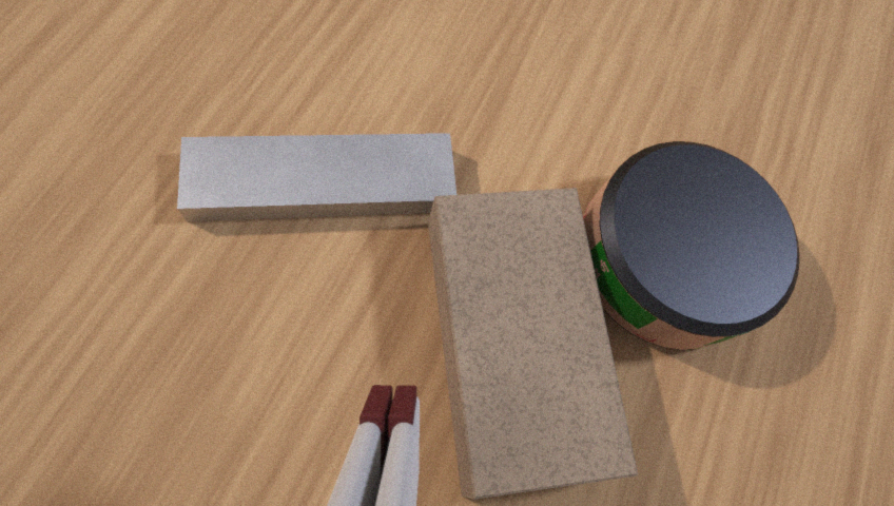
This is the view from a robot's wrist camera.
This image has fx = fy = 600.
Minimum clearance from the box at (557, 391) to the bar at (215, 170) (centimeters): 0.5
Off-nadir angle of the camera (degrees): 21
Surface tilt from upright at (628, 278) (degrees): 45
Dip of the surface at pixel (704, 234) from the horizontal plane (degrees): 0
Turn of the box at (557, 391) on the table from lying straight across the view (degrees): 83
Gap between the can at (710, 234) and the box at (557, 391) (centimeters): 0.5
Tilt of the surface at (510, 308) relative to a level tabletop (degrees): 0
